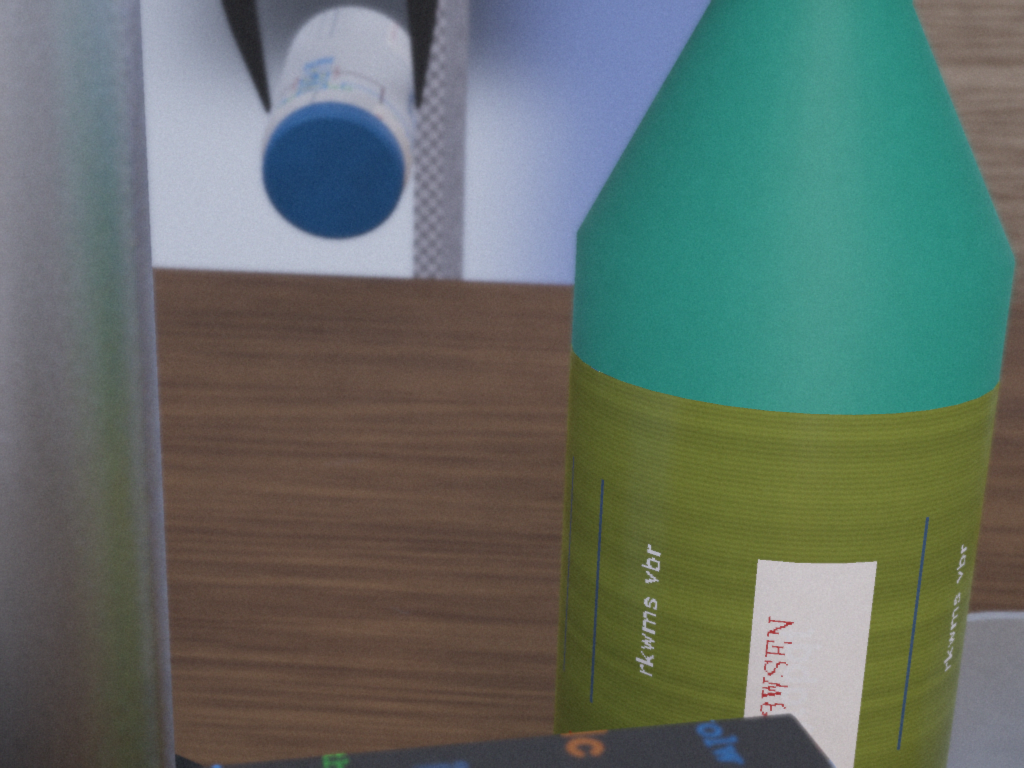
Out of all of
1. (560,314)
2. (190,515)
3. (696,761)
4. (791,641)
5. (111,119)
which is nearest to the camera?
(696,761)

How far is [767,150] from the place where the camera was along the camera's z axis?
16.0 cm

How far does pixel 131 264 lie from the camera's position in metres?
0.142

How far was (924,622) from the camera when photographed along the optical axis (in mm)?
173

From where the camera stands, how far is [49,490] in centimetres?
13.7

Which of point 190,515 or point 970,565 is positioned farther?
point 190,515

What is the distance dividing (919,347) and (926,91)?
0.033 meters

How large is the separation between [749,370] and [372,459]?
27.7 cm

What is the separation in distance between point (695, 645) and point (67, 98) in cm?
10.1

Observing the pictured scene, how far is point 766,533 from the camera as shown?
165 mm

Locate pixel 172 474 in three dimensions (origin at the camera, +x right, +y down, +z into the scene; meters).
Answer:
(-0.104, 0.028, 0.407)

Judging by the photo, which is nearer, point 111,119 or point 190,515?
point 111,119

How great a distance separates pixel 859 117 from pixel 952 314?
0.026 m

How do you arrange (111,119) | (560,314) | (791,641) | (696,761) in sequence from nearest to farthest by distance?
1. (696,761)
2. (111,119)
3. (791,641)
4. (560,314)

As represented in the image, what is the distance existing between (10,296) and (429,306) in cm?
51.1

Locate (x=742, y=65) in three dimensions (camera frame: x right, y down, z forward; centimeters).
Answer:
(2.9, -4.0, 16.4)

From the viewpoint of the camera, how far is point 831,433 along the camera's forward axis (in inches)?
6.33

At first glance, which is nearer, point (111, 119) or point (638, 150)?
point (111, 119)

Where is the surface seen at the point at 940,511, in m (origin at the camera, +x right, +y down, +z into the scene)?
(0.055, 0.016, 0.169)

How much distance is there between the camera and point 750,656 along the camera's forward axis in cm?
17.0

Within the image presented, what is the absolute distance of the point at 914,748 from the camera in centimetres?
17.9

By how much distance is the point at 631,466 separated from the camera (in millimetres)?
172

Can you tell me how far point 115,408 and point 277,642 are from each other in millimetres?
171
